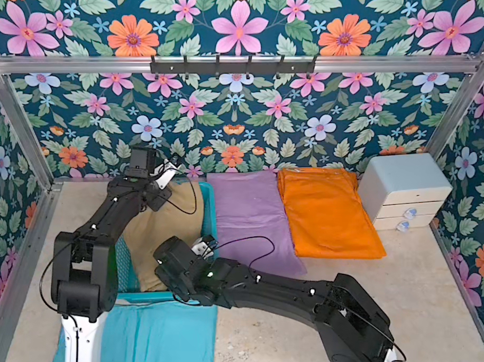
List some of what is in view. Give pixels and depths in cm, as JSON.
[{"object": "black hook rail", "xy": [217, 67], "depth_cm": 94.0}]
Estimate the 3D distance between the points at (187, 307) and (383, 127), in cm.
75.7
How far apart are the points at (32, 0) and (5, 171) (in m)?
0.45
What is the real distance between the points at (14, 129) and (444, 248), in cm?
126.7
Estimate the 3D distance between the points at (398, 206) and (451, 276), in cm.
23.4
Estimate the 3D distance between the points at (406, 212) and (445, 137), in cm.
26.3
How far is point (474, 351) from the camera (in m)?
0.89
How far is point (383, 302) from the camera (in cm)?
96.5
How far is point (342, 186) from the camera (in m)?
1.18
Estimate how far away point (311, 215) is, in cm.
110.3
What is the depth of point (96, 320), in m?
0.62
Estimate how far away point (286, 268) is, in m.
1.02
